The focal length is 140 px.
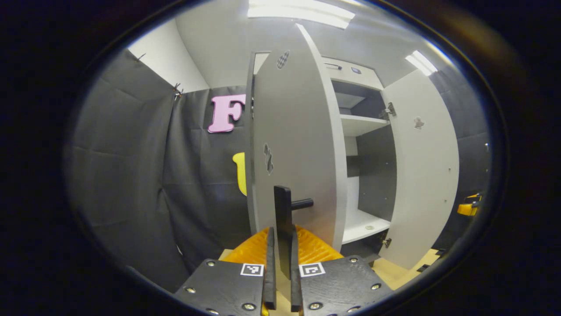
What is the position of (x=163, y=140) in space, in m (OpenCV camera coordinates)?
(-0.343, -0.068, 0.304)

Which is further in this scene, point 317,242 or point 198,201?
point 198,201

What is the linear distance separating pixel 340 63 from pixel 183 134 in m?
0.438

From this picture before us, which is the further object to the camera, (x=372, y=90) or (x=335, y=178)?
(x=372, y=90)

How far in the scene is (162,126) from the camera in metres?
0.301

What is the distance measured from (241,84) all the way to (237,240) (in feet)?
3.868

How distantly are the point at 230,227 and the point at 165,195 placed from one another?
231 mm

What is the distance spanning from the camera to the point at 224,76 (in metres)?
0.826

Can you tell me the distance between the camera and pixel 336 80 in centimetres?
18.1

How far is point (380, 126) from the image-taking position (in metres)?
0.218

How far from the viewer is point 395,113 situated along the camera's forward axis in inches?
6.98

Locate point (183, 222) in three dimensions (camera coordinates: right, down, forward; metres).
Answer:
(-0.296, 0.217, 0.318)

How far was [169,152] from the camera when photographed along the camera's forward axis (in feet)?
1.050

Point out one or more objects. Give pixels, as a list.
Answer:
- shelves [361, 125]

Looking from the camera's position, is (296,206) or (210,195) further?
(210,195)

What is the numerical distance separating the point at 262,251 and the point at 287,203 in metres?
0.047

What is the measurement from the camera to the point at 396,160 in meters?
0.194

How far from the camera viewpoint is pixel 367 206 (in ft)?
0.897
